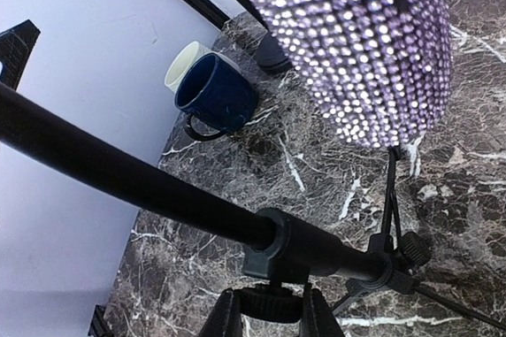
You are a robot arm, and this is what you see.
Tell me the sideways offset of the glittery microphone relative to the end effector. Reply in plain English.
0.5 inches to the right to line up with the glittery microphone.

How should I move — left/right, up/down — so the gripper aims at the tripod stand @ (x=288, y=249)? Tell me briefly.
0.2 inches to the right and 0.8 inches up, roughly.

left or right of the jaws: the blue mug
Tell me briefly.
Going by the photo, left.

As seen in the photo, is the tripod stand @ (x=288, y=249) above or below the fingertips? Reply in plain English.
The tripod stand @ (x=288, y=249) appears above the fingertips in the photo.

